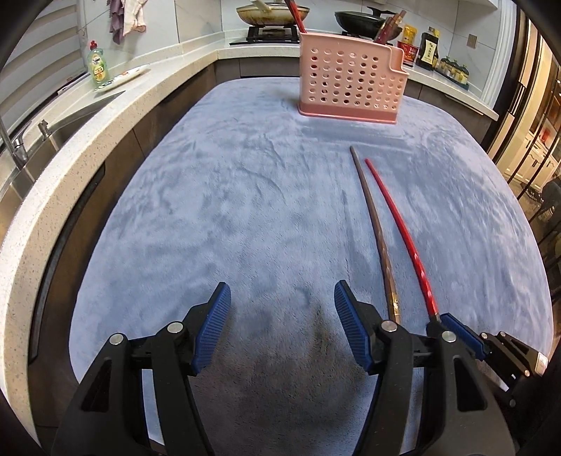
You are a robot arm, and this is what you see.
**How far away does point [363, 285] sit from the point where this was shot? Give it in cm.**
Roughly 16.3 cm from the viewpoint.

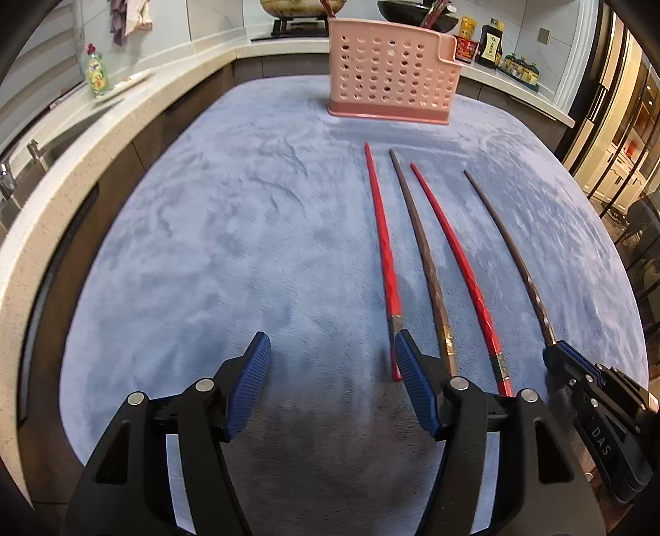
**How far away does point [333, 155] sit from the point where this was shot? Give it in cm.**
Roughly 24.6 cm from the viewpoint.

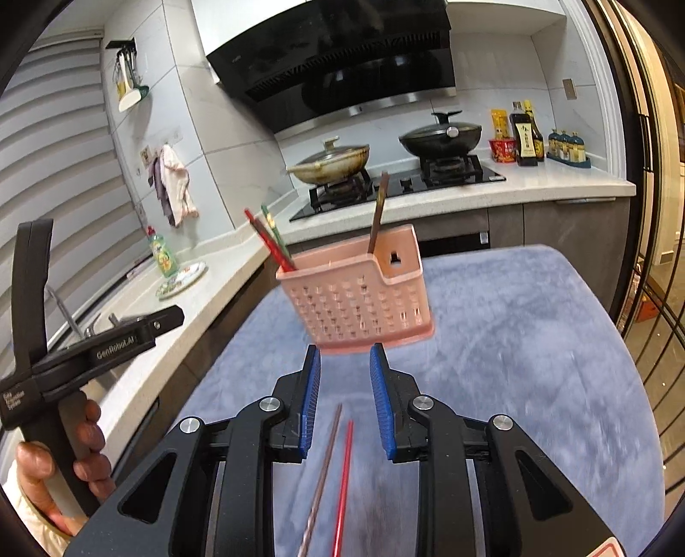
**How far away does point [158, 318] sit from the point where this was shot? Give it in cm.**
Roughly 15.9 cm from the viewpoint.

